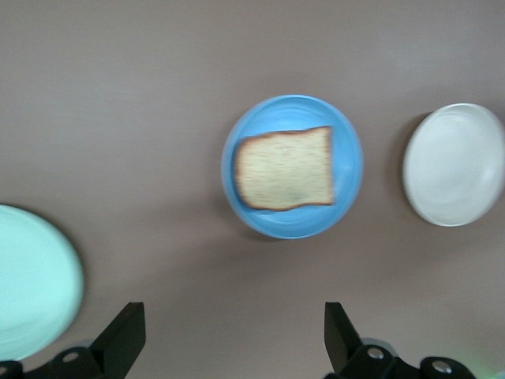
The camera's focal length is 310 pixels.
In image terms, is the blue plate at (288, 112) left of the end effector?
No.
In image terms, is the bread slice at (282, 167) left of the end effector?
No.
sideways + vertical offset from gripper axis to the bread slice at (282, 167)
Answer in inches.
Right 1.9 inches, up 2.9 inches.
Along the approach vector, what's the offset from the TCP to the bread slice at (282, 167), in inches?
About 10.1 inches.
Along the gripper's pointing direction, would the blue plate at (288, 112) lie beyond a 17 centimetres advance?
Yes.
